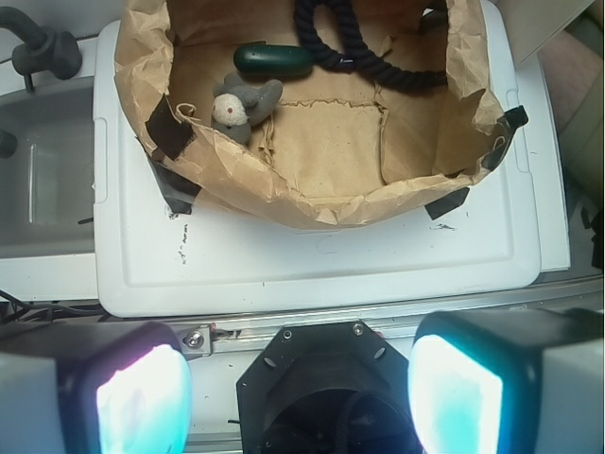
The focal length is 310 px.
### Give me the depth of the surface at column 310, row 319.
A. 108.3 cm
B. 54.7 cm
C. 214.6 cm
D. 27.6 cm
D. 27.6 cm

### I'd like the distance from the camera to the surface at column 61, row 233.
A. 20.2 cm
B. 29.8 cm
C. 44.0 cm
B. 29.8 cm

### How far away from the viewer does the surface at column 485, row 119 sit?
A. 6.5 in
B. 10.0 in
A. 6.5 in

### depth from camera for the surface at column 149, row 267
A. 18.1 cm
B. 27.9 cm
B. 27.9 cm

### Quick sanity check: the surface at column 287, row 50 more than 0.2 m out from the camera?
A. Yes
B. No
A. Yes

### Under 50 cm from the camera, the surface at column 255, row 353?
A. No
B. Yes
B. Yes

